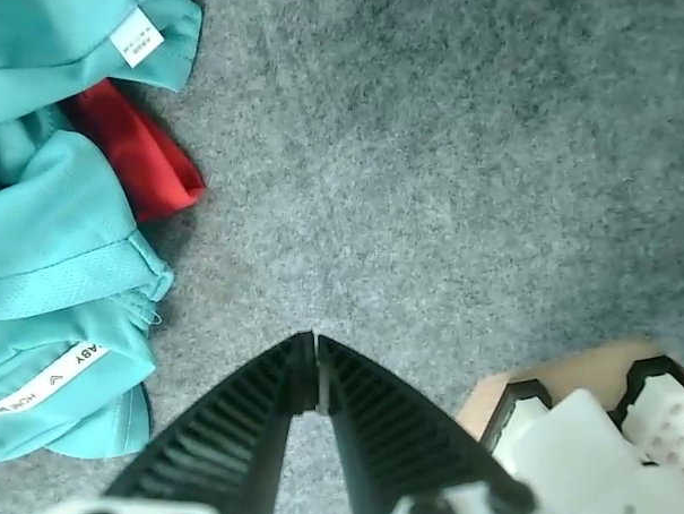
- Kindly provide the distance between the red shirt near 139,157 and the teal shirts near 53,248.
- 4.3 cm.
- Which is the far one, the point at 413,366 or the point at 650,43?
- The point at 413,366.
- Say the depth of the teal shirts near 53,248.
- 16.3 cm.
